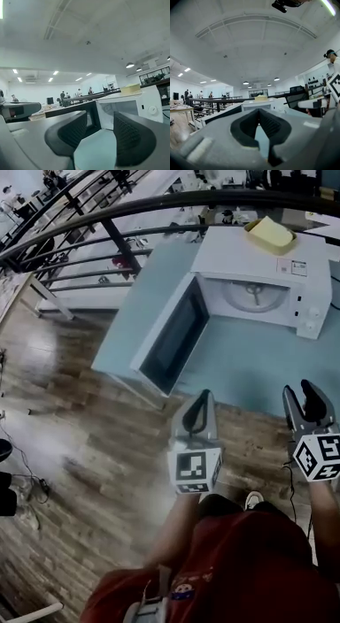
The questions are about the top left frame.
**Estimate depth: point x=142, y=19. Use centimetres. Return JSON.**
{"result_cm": 156.6}

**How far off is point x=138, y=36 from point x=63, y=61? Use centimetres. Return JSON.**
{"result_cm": 389.8}

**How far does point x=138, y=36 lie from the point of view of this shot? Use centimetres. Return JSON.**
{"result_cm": 245.3}

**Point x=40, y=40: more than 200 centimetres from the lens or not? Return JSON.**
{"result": true}

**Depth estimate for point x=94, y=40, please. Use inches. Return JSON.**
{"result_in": 119.9}

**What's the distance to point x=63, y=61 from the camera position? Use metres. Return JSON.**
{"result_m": 3.010}

